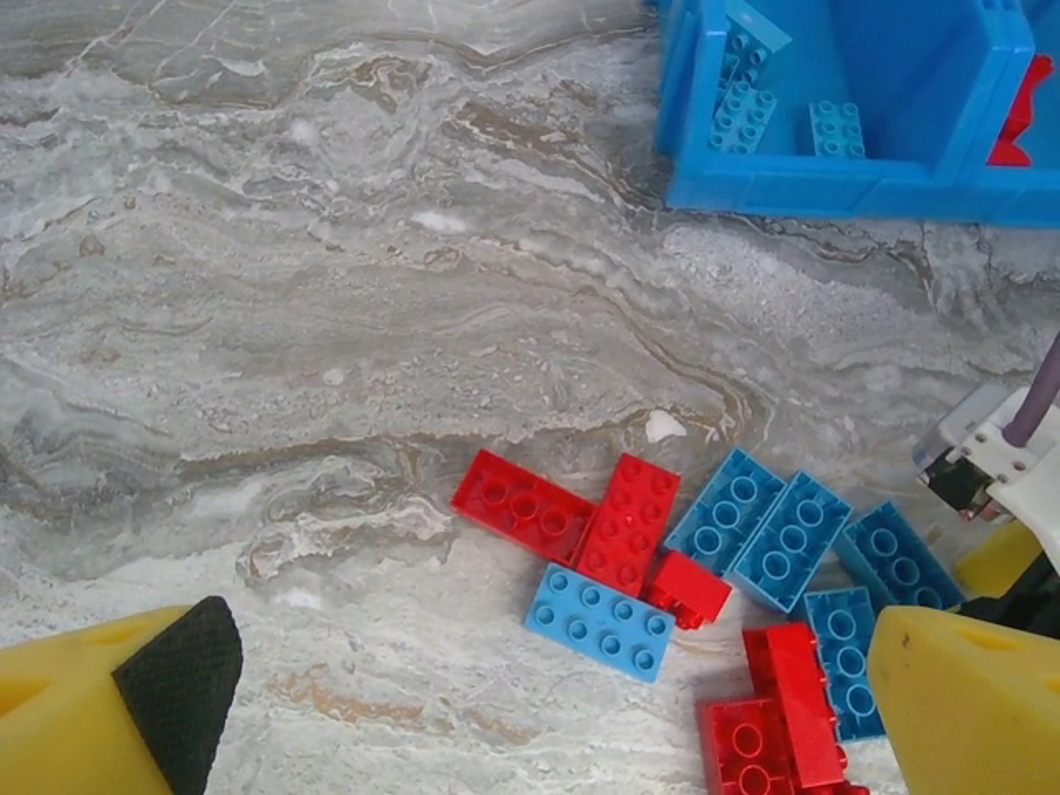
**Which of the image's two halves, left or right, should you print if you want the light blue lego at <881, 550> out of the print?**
left

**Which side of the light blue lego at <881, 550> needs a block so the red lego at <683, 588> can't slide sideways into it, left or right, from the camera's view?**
left

